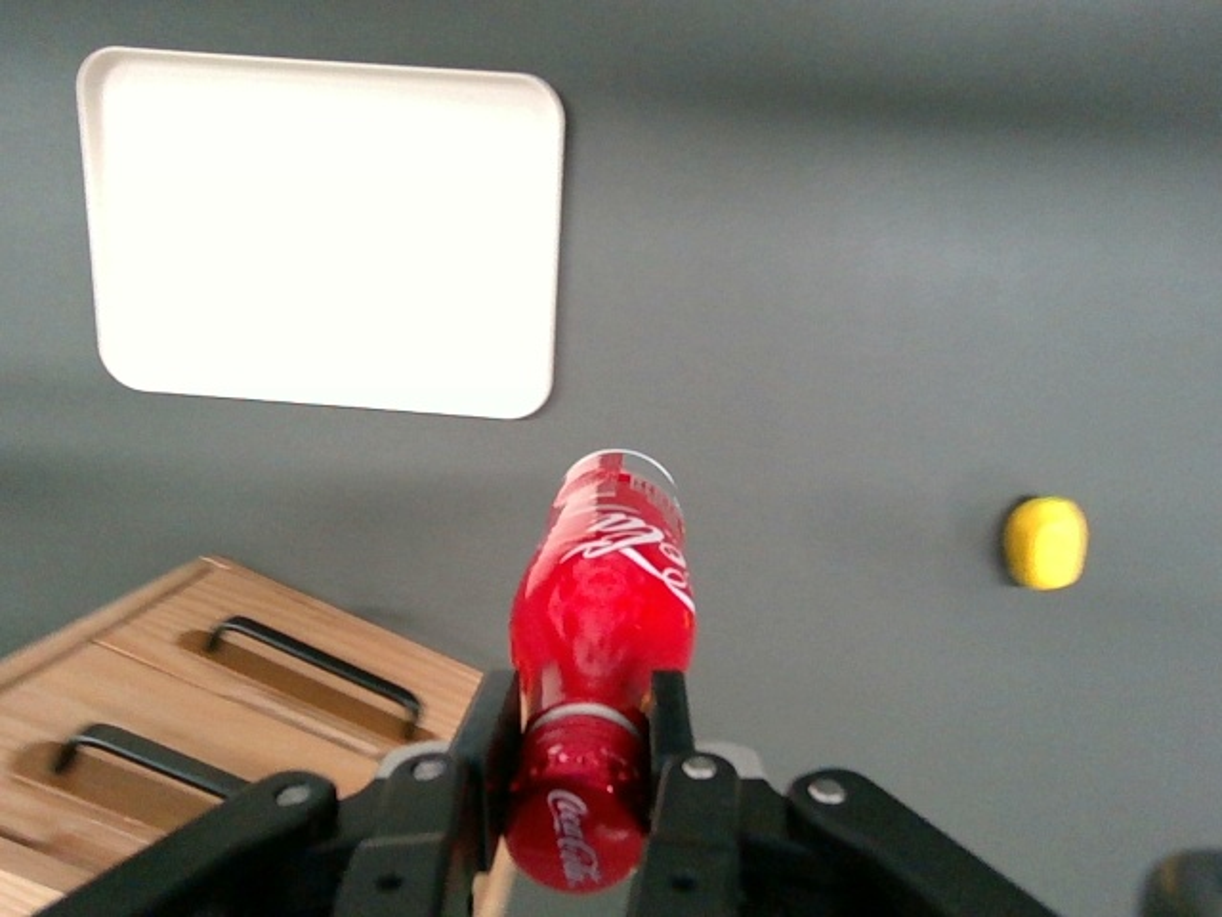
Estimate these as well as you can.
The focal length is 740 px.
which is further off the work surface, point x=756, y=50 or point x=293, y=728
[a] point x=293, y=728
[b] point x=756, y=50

a

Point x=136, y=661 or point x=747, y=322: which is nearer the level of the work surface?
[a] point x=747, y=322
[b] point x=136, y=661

a

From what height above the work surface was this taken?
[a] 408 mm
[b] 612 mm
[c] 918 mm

b

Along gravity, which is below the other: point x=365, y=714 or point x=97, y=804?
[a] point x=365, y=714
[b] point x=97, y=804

a

